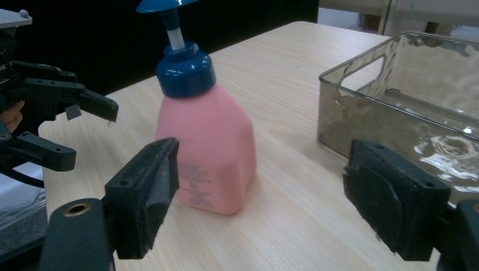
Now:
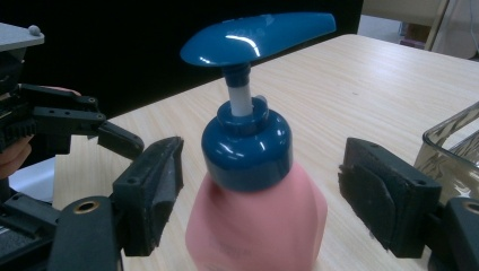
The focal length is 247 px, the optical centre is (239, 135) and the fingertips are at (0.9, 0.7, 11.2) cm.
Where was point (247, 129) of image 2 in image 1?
[181, 56]
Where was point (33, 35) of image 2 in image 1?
[23, 17]
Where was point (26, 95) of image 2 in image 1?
[17, 69]
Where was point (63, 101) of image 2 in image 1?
[48, 74]
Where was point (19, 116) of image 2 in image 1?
[15, 84]
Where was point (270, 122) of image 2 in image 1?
[198, 54]
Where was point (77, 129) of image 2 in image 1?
[61, 96]
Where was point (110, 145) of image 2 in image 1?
[89, 108]
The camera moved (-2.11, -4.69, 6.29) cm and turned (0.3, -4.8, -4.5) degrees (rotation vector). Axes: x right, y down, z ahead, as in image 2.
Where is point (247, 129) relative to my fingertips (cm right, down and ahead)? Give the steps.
Match in image 1: (181, 56)
Lens distortion: small
With the camera's turn undone = (181, 56) rotated by (-0.3, 4.8, 4.5) degrees = (209, 55)
Shift in y = 55 - 129 = -74 px
Pixels from centre = 55 - 135 = -80 px
Depth = (focal length * move down - pixels from centre * move ahead) / shift = (247 * (-4.69) - (-80) * 6.29) / (-74) = (-1158.43 - (-503.2)) / (-74) = -655.23 / (-74) = 8.9 cm
Right of the camera = (x - centre x) * depth / focal length = (247 - 239) * 8.9 / 247 = 0.3 cm
Down from the camera = (y - centre y) * depth / focal length = (129 - 135) * 8.9 / 247 = -0.2 cm
From the fingertips = (right, down, depth) - fingertips = (0.3, -0.2, 8.9) - (0.9, 0.7, 11.2) = (-0.6, -0.9, -2.3) cm
Between the fingers? maybe
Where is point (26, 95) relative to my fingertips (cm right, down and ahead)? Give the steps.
Match in image 1: (17, 69)
Lens distortion: small
With the camera's turn undone = (17, 69) rotated by (-0.3, 4.8, 4.5) degrees = (57, 59)
Shift in y = 59 - 95 = -36 px
Pixels from centre = 59 - 135 = -76 px
Depth = (focal length * move down - pixels from centre * move ahead) / shift = (247 * (-4.69) - (-76) * 6.29) / (-36) = (-1158.43 - (-478.04)) / (-36) = -680.39 / (-36) = 18.9 cm
Right of the camera: about -16.5 cm
Down from the camera: about -3.1 cm
From the fingertips = (right, down, depth) - fingertips = (-16.5, -3.1, 18.9) - (0.9, 0.7, 11.2) = (-17.4, -3.8, 7.7) cm
Between the fingers? no
